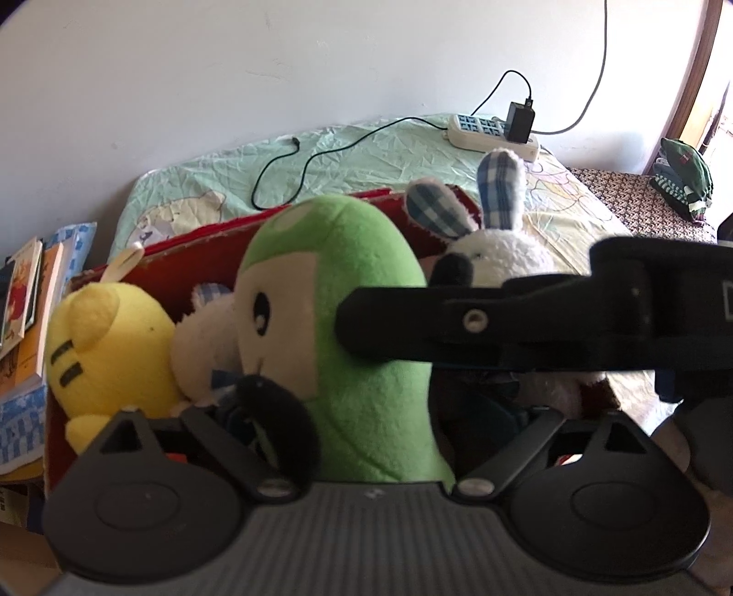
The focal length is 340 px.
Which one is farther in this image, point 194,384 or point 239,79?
point 239,79

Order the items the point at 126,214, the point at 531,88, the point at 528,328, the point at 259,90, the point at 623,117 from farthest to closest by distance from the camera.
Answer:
1. the point at 623,117
2. the point at 531,88
3. the point at 259,90
4. the point at 126,214
5. the point at 528,328

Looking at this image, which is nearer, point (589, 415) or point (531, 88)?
point (589, 415)

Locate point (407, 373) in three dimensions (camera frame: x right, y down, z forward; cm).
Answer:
(0.8, 1.9, 9.6)

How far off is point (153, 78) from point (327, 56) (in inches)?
11.35

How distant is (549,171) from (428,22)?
0.348 metres

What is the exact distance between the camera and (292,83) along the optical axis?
46.9cm

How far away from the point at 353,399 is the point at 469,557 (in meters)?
0.054

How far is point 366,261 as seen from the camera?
9.7cm

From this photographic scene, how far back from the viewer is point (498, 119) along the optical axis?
1.837ft

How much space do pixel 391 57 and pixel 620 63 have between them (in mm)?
706

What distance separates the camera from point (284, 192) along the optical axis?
429mm

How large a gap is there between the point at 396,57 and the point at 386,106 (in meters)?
0.101

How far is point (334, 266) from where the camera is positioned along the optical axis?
0.095 metres

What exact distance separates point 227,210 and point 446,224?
0.326 metres

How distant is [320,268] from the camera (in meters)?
0.095

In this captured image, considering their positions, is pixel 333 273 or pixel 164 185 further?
pixel 164 185

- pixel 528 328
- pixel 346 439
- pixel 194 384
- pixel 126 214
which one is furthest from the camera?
pixel 126 214

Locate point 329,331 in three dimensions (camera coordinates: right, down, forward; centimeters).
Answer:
(-1.3, 0.7, 9.1)

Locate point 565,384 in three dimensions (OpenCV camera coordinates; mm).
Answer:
(90, 38, 145)

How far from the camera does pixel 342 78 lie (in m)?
0.494

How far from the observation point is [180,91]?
0.394 meters

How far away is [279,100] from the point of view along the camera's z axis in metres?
0.484
